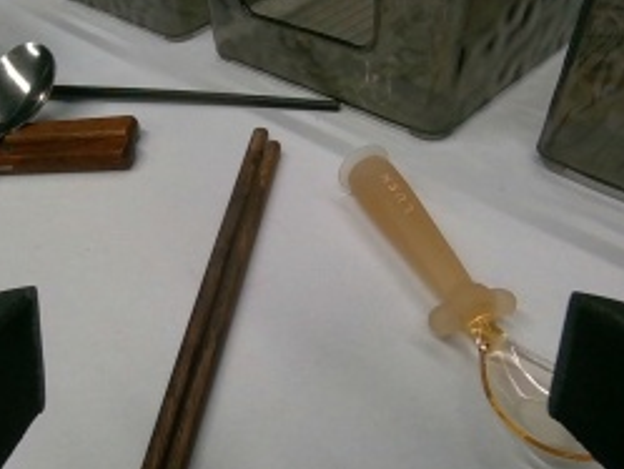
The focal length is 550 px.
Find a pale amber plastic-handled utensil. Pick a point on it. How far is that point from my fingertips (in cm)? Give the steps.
Where the fingertips would meet: pixel (283, 297), depth ≈ 11.2 cm
Pale amber plastic-handled utensil: pixel (514, 372), depth ≈ 15.2 cm
Forward = object depth - fingertip depth = 15.2 - 11.2 = 4.0 cm
Right of the fingertips ≈ 6.8 cm
Down from the fingertips ≈ 2.3 cm
Straight-line distance = √(forward² + right² + down²) = √(4.0² + 6.8² + 2.3²) = 8.2 cm
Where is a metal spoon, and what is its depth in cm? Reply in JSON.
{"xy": [21, 84], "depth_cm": 26.9}
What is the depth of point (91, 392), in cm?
16.8
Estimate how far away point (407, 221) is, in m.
0.183
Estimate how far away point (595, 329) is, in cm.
7.8
